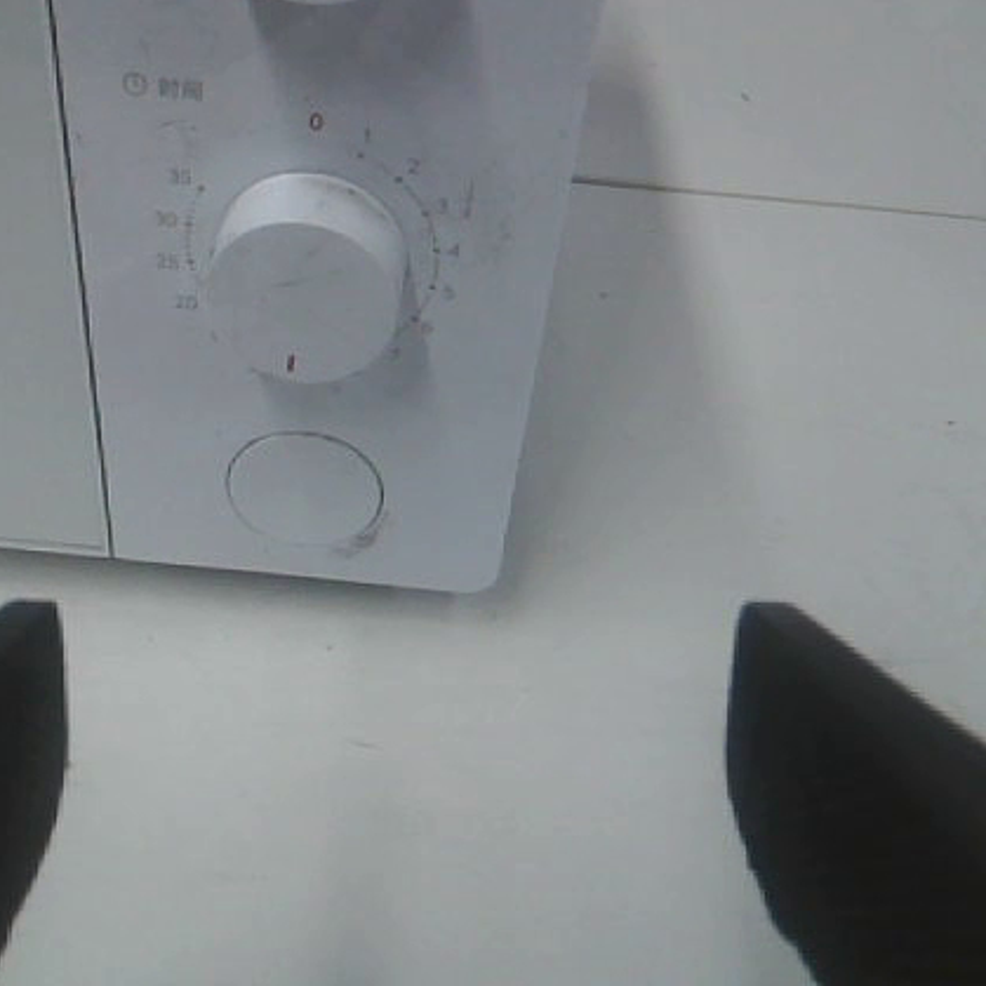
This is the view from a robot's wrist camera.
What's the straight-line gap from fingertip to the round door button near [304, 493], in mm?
approx. 148 mm
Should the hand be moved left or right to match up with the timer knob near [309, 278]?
left
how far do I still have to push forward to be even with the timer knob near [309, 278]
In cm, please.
approx. 10.3 cm
